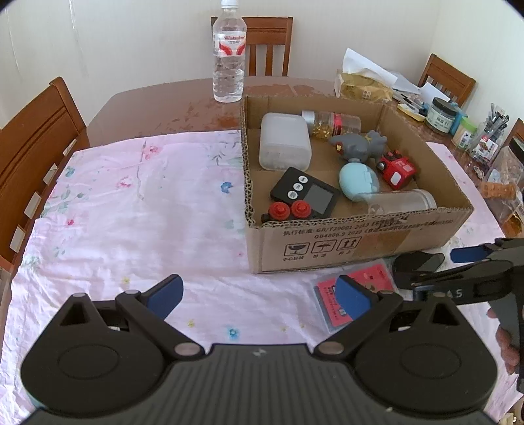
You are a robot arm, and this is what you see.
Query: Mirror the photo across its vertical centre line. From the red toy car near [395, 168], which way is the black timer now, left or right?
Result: right
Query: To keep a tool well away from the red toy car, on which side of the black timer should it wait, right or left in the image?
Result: left
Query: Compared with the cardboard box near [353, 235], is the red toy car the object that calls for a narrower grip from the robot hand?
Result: yes
